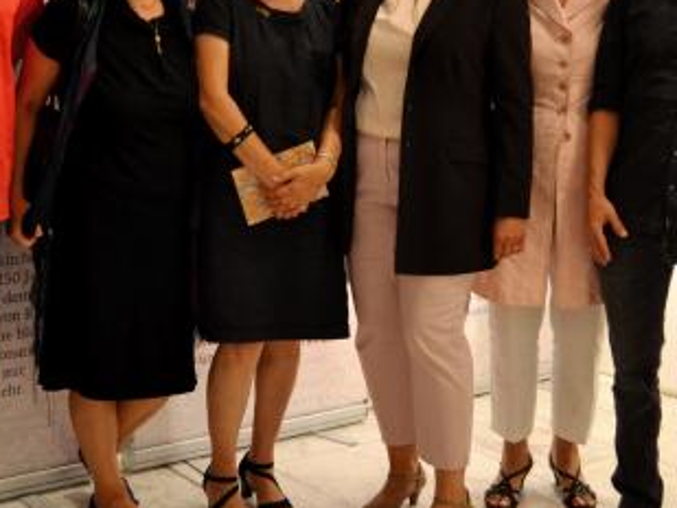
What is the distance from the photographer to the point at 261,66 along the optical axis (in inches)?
124

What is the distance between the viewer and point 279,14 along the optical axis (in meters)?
3.19

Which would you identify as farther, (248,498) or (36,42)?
(248,498)

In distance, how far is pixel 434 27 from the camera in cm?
315

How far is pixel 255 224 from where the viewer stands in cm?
321

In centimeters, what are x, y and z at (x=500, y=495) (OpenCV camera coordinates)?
(45, 68, 376)

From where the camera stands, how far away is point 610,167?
343 centimetres

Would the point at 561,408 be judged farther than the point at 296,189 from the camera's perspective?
Yes

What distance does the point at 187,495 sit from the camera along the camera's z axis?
371cm

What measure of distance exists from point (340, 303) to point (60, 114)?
0.90 metres

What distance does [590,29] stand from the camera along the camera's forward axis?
3.46 metres

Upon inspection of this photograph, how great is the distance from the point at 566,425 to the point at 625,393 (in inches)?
12.5

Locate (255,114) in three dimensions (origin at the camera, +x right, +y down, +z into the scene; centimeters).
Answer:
(-21, -35, 315)

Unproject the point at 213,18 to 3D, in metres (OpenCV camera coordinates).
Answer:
(-0.31, -0.58, 3.09)

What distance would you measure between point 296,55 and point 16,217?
820 millimetres

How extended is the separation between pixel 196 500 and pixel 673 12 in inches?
73.0

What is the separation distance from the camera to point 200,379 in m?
3.97

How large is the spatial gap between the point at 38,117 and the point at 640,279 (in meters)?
1.60

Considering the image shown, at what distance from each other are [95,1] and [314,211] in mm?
775

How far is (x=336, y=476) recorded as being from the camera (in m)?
3.92
